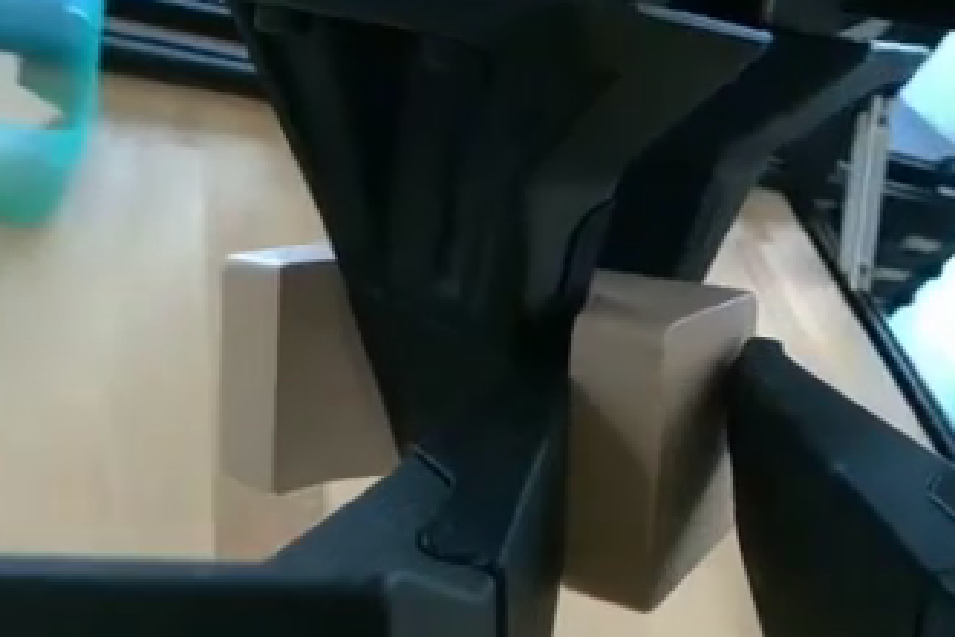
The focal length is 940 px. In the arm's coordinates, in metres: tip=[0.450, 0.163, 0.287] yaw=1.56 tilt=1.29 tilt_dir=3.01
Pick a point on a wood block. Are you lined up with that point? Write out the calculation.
Wood block: at (659, 330)
Where the gripper would land, going straight down: (648, 383)
Offset right in the image ≈ -0.008 m
Offset up in the image ≈ -0.010 m (measured in the arm's xy plane; from this camera angle, the point appears above the landing spot)
Image right, in the arm's axes = (cos(yaw), sin(yaw)) = (cos(1.56), sin(1.56)) = (0.011, 1.000)
Image up, in the arm's axes = (-sin(yaw), cos(yaw)) = (-1.000, 0.011)
Move = offset right × image right + offset up × image up = -0.008 × (0.011, 1.000) + (-0.010) × (-1.000, 0.011) = (0.010, -0.008) m
Goal = tip + move = (0.450, 0.163) + (0.010, -0.008) = (0.460, 0.155) m
Length of the move = √(0.010² + (-0.008)²) = 0.013 m
Lined up (within 0.02 m)? 0.013 < 0.02, so yes
